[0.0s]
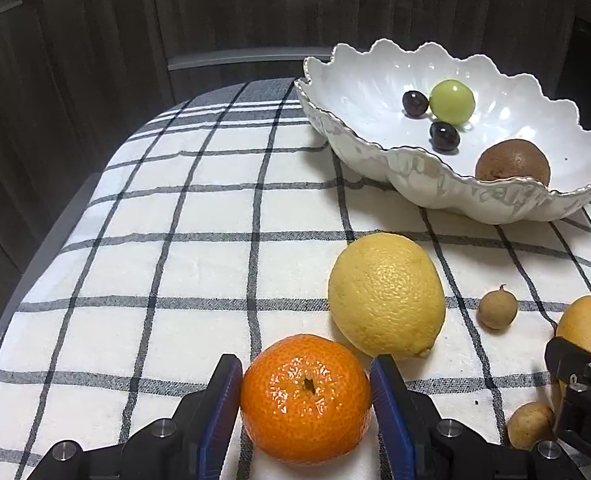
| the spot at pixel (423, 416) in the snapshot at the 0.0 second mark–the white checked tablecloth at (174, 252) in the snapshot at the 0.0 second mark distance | 18.8cm. |
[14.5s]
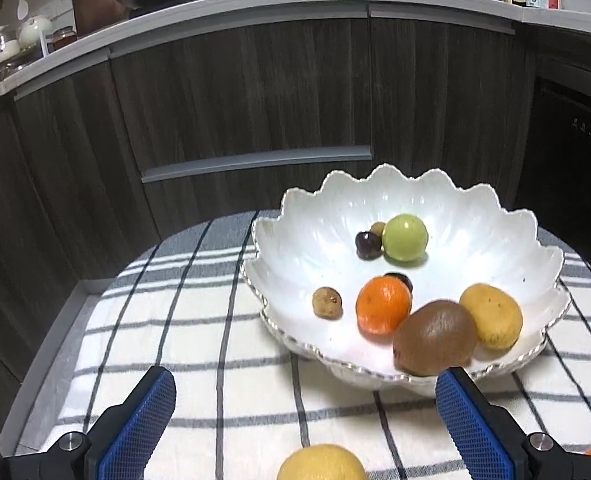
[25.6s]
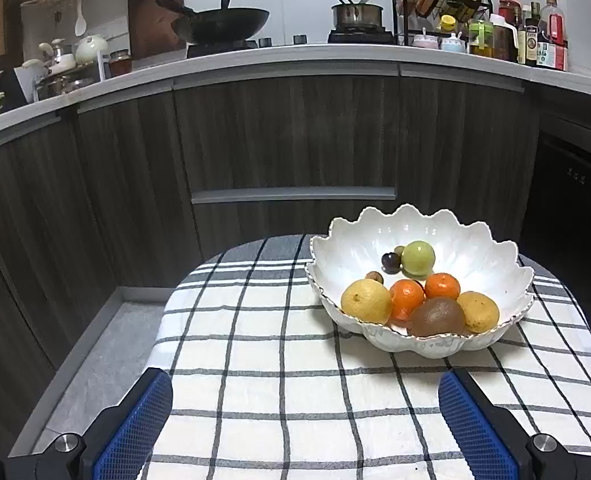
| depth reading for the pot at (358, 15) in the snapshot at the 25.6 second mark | 91.1cm. |
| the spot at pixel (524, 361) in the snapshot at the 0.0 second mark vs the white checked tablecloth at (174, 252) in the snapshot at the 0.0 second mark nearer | The spot at pixel (524, 361) in the snapshot at the 0.0 second mark. |
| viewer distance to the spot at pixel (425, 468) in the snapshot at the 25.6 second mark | 23.0cm. |
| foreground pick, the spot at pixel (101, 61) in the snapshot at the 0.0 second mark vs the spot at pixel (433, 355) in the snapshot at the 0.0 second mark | The spot at pixel (433, 355) in the snapshot at the 0.0 second mark. |
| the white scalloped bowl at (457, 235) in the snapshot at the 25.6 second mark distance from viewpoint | 48.3cm. |
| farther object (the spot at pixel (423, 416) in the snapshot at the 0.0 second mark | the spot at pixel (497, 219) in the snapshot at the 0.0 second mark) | The spot at pixel (497, 219) in the snapshot at the 0.0 second mark. |
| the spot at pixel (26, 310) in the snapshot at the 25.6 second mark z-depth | 72.4cm. |
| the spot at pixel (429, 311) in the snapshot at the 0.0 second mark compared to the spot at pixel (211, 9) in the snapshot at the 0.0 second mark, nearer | The spot at pixel (429, 311) in the snapshot at the 0.0 second mark. |
